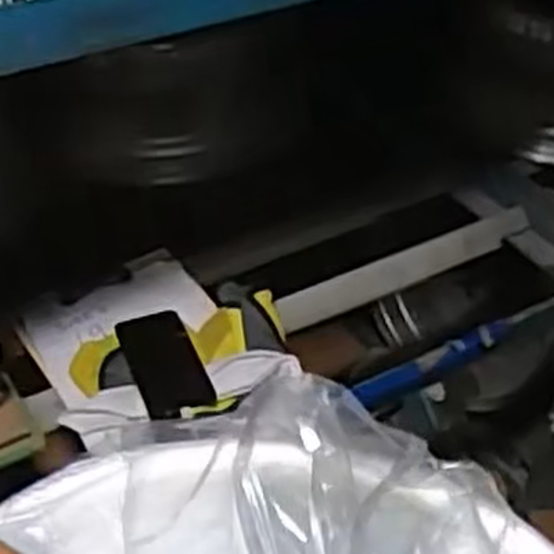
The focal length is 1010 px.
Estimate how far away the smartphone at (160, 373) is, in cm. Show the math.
Opposite edges: (137, 318), (180, 417)
Real span across the view ~ 12.6 cm
Span in pixels = sqrt((180 - 137)**2 + (417 - 318)**2) = 108 px
Depth = focal length * real span / span in pixels = 1010 * 12.6 / 108 = 117.8 cm
